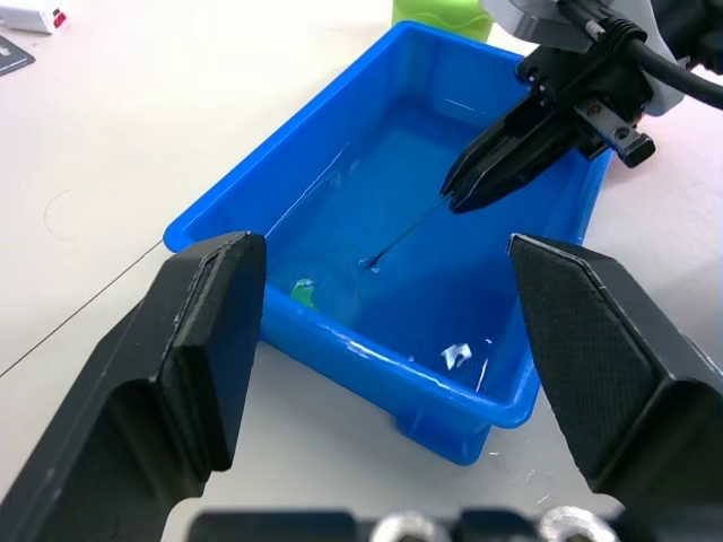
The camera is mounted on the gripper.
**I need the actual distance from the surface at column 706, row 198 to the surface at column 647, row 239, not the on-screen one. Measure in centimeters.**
Somewhere around 8.5cm.

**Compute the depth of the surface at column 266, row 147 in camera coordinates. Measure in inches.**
It's about 10.3in away.

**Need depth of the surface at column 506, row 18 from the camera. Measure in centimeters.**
Its depth is about 18.3cm.

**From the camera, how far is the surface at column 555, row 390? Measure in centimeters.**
Close to 8.0cm.

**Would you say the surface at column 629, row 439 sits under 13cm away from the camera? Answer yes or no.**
yes

